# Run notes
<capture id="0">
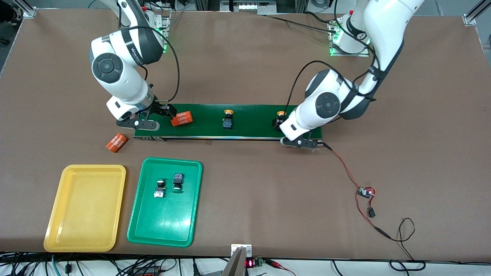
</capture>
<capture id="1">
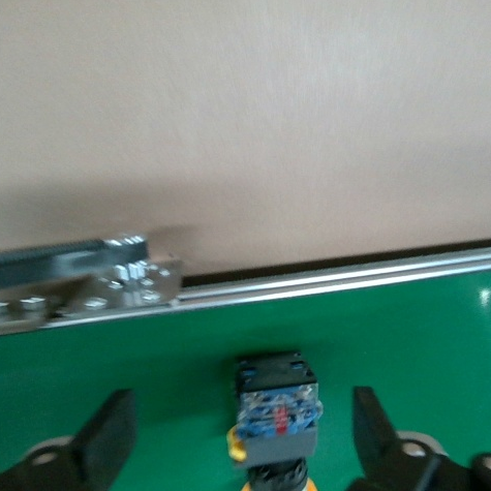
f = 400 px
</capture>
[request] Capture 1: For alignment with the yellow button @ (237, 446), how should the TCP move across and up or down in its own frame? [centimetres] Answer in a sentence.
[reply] Move 0.5 centimeters left and 2.9 centimeters down.
